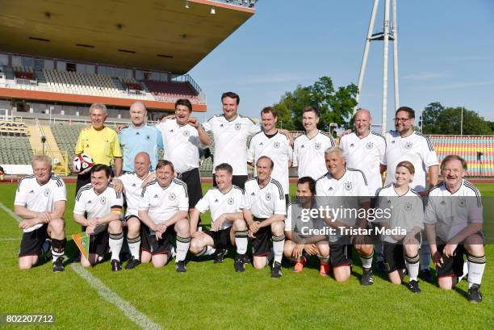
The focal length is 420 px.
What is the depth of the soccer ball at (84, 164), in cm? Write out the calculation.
Edge pixels: (72, 163), (94, 164)
Physical size ≈ 28.4 cm
Size in the image = sqrt((94 - 72)^2 + (164 - 163)^2) = 22 px
Depth = focal length * physical size / size in the image = 420 * 28.4 / 22 = 542.2 cm
